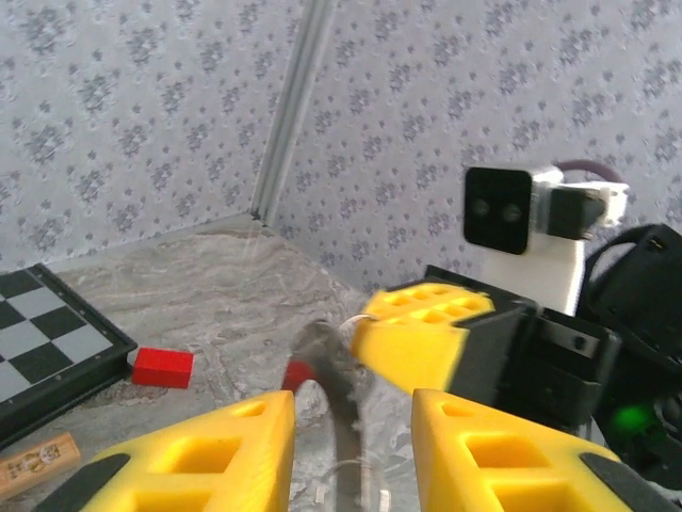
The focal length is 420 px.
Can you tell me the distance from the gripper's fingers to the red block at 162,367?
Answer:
The gap is 42.9 cm.
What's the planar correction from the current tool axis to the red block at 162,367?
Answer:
Go 20.8 cm to the left and 23.7 cm down.
